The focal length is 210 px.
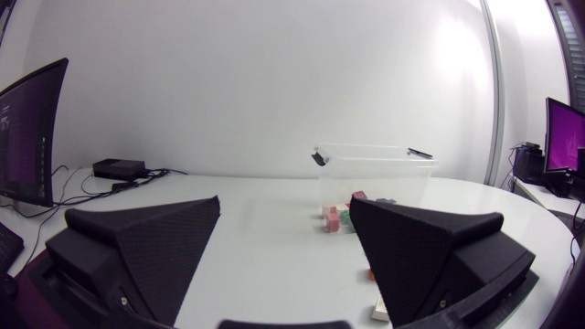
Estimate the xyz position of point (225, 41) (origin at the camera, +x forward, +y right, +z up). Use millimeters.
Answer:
(711, -229, 420)

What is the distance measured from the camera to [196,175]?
804 mm

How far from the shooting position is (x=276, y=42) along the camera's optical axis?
724 millimetres

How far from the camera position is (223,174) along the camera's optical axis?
808 millimetres

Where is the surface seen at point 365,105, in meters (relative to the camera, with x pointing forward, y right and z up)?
(0.790, 0.332, 0.178)

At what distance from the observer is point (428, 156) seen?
1.375ft

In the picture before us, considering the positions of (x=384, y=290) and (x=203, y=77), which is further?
(x=203, y=77)

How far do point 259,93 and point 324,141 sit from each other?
1.034 feet

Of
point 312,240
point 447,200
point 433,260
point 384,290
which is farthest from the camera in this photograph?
point 447,200

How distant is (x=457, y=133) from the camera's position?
84.0cm

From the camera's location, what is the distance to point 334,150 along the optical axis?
1.777 feet

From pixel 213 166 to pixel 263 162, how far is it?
206 millimetres

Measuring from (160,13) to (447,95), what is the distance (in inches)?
56.82

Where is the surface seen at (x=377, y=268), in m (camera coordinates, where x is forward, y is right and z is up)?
(0.070, 0.039, -0.050)

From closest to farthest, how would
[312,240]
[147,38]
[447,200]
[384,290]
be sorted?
[384,290] → [312,240] → [447,200] → [147,38]

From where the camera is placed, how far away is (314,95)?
772 millimetres

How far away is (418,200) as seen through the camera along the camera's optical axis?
408 millimetres

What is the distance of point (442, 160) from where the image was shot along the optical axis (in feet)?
2.823

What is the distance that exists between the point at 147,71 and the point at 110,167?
17.02 inches

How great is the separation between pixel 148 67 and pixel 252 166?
0.634 m

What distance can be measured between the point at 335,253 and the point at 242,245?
0.183m

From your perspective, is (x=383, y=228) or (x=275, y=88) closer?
(x=383, y=228)

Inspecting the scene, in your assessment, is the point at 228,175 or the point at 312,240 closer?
the point at 312,240
